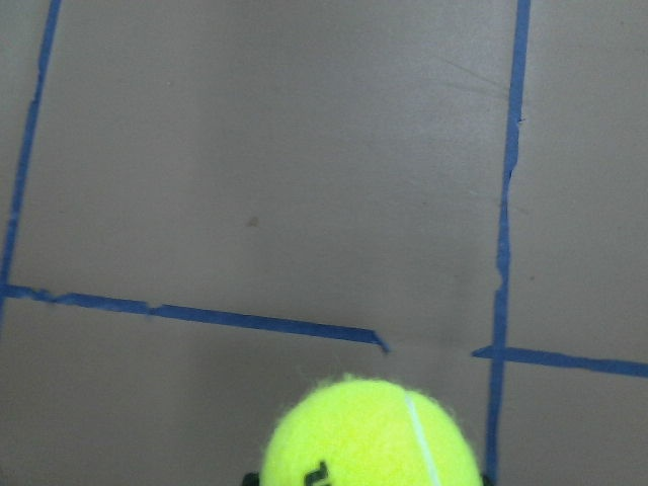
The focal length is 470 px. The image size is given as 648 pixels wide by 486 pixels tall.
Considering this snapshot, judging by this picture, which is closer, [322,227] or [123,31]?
[322,227]

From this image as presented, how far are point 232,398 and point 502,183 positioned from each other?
0.261 m

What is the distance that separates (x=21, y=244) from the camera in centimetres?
38.7

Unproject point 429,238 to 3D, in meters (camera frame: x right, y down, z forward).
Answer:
(0.079, -0.002, 0.355)

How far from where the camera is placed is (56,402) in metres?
0.366

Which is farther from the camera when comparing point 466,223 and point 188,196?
point 188,196

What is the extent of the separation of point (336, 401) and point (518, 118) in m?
0.302

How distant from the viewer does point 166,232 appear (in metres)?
0.376

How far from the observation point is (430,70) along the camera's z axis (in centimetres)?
37.3

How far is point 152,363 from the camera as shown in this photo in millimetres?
363

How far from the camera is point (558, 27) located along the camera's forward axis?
36.8 cm

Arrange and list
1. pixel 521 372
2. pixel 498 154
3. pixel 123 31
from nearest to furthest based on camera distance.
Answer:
1. pixel 521 372
2. pixel 498 154
3. pixel 123 31

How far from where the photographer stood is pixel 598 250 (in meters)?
0.342

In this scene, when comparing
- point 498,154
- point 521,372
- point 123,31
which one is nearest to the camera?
point 521,372

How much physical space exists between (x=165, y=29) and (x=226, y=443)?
0.343m

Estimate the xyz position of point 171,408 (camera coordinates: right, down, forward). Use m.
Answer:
(-0.117, 0.128, 0.357)

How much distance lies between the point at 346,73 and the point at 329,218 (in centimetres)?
12.0

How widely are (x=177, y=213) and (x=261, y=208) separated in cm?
6.9

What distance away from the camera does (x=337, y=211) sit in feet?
1.198

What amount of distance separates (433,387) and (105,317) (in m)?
0.259

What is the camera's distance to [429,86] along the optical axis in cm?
37.1

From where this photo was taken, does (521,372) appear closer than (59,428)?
Yes

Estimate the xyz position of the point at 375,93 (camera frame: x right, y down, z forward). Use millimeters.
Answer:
(40, -119, 375)
